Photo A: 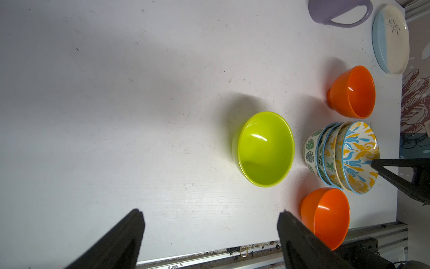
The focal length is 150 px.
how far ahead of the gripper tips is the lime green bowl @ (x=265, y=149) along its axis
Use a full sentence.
The forward distance from the fingertips along the gripper's axis to the lime green bowl @ (x=265, y=149) is 17.4 cm.
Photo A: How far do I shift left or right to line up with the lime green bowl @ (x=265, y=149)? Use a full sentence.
The lateral shift required before the jaws line up with the lime green bowl @ (x=265, y=149) is 9.9 cm to the right.
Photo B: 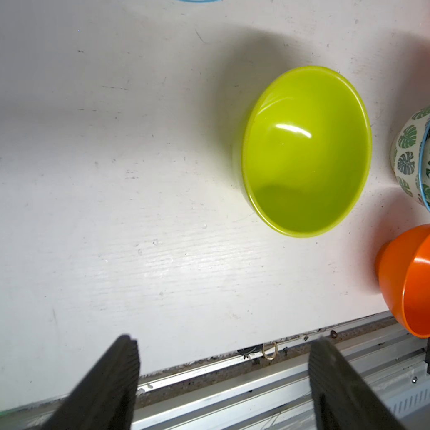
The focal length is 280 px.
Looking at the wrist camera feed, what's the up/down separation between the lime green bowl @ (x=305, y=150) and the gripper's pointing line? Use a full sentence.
From the hand camera's perspective, the lime green bowl @ (x=305, y=150) is offset from the gripper centerline by 0.9 cm up.
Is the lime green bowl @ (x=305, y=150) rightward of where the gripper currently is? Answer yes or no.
Yes
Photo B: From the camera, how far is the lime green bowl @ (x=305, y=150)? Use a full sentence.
The lime green bowl @ (x=305, y=150) lies at roughly 24.0 cm from the camera.
